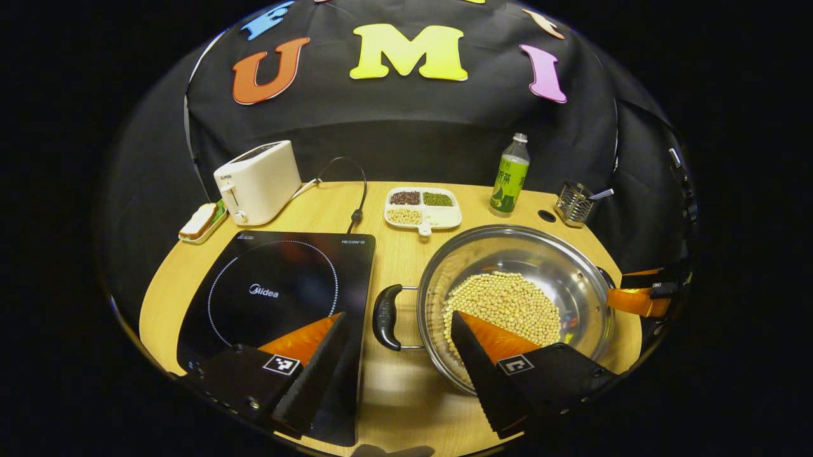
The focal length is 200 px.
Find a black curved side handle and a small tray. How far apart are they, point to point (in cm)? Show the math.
Black curved side handle: at (385, 300), depth ≈ 18.4 cm
Small tray: at (439, 216), depth ≈ 38.8 cm
Offset in the image plane ≈ 13.8 cm
Depth offset = 38.8 - 18.4 = 20.4 cm
Straight-line distance = sqrt(offset in the image plane^2 + depth offset^2) = sqrt(13.8^2 + 20.4^2) = 24.6 cm
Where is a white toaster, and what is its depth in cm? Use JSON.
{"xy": [258, 179], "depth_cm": 30.9}
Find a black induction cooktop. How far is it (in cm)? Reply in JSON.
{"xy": [286, 278], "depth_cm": 21.3}
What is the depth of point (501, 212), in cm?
39.7
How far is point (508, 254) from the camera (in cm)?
26.6
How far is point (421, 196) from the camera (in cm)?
44.5
